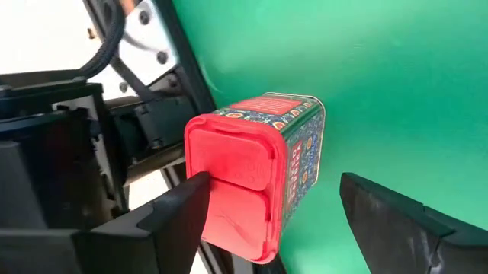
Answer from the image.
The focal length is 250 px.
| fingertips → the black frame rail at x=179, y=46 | 12.8 centimeters |
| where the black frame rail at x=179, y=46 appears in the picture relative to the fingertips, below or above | above |
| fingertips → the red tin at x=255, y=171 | 1.3 centimeters |
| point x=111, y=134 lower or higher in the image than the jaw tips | higher |
